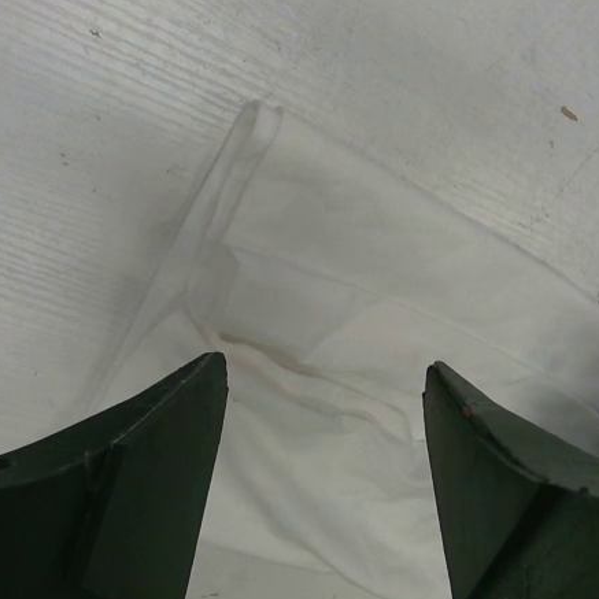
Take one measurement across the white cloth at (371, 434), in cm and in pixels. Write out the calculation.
Real span ≈ 21.1 cm
Edge pixels: (297, 564), (489, 232)
Span in the image = √((489 − 297)² + (564 − 232)²) = 384 px
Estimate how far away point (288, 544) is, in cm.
29.6
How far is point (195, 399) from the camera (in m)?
0.12
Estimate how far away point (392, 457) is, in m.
0.30
